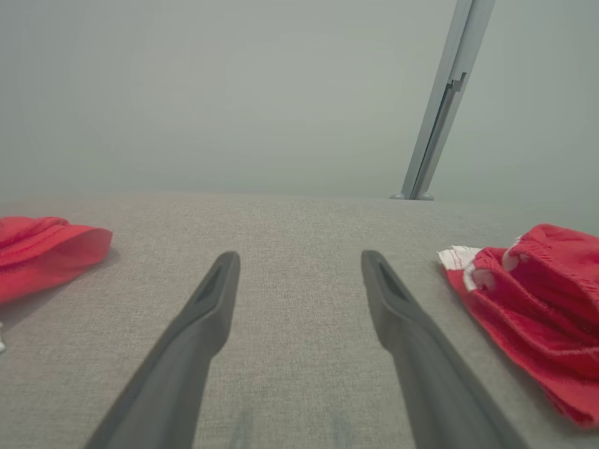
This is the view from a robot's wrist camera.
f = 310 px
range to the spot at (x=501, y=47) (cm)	58
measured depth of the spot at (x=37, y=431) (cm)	14
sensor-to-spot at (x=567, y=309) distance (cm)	18
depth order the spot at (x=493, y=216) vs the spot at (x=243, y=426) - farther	spot at (x=493, y=216)
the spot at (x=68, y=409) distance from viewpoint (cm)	15
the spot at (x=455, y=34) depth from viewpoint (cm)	56
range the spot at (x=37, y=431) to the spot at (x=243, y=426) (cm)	10
